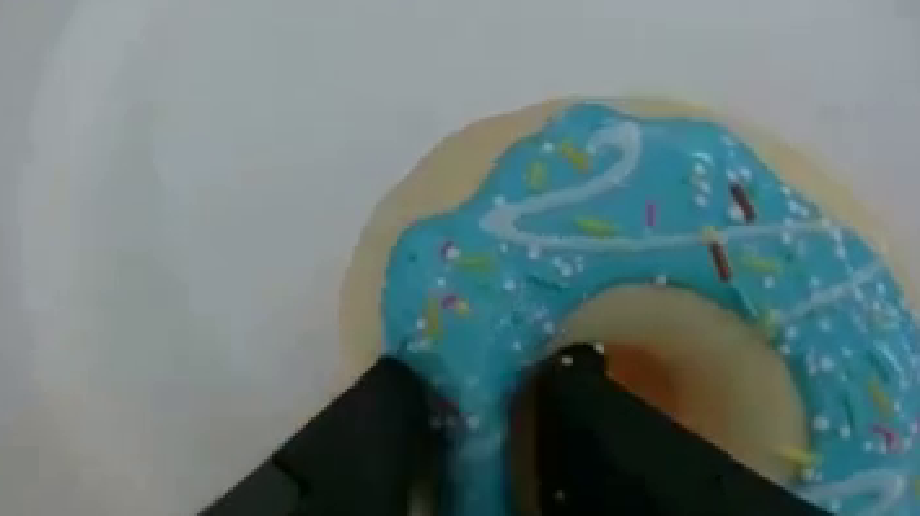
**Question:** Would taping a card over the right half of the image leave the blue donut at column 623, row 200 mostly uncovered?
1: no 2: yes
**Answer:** 1: no

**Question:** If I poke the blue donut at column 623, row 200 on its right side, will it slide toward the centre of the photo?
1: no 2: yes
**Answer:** 2: yes

